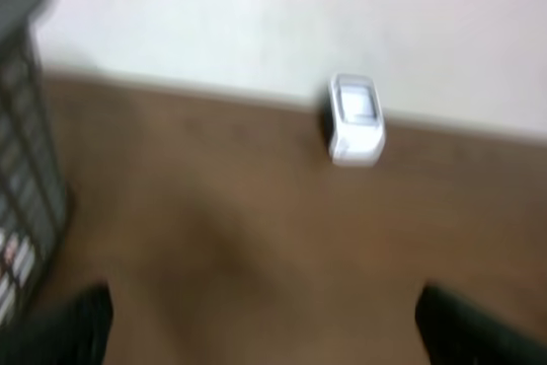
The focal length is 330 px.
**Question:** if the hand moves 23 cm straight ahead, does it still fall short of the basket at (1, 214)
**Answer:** No.

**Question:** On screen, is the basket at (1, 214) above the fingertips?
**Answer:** Yes.

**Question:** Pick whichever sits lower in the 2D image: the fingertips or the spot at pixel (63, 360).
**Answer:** The spot at pixel (63, 360).

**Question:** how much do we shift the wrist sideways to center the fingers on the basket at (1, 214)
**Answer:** Left by 190 mm.

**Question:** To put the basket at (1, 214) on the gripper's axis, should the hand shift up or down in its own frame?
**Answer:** Down.

